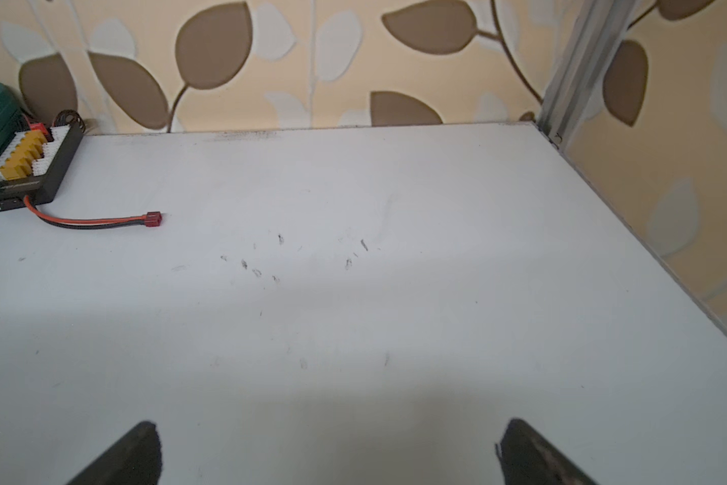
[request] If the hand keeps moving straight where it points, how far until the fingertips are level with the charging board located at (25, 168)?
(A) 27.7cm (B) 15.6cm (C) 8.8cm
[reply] A
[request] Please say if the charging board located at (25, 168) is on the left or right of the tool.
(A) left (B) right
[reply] A
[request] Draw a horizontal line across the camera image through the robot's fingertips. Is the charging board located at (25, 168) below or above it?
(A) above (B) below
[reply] A
